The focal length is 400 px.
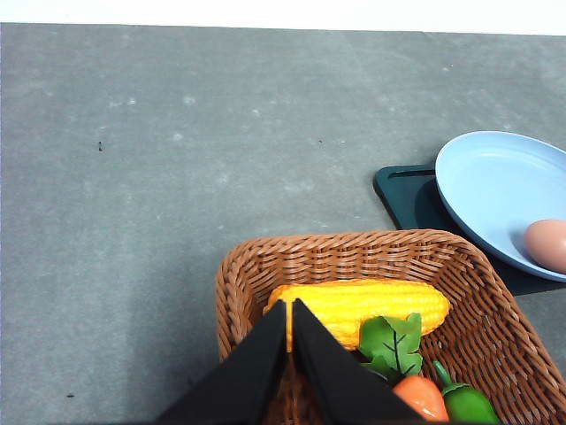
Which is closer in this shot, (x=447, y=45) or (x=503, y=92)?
(x=503, y=92)

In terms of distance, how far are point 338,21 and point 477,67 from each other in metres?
0.245

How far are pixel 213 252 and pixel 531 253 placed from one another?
293 mm

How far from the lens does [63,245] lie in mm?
334

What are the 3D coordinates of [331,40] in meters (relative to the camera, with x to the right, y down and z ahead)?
(0.061, -0.285, 0.670)

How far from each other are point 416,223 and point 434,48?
0.442 m

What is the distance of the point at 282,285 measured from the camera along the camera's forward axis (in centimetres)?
27.4

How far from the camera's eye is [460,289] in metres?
0.304

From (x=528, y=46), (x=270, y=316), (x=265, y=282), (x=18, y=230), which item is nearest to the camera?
(x=270, y=316)

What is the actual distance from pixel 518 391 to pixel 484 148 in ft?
1.021

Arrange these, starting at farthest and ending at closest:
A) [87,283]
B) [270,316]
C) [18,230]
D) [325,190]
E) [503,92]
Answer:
[503,92] > [325,190] > [18,230] > [87,283] > [270,316]

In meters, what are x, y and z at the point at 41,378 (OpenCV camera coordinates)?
(-0.166, 0.109, 0.263)

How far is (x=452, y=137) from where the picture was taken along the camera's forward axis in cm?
52.1

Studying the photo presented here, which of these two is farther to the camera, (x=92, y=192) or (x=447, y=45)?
(x=447, y=45)

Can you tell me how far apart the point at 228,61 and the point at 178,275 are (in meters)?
0.365

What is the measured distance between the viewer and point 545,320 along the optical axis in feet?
1.140

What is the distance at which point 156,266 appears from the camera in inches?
13.10

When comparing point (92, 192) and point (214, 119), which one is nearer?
point (92, 192)

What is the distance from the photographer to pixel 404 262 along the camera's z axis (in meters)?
0.313

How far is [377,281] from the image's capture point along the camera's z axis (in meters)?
0.284

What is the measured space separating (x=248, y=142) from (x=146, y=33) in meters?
0.288

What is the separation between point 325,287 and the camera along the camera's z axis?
0.267 metres

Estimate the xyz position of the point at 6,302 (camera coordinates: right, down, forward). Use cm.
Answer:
(-21.0, 6.6, 29.4)
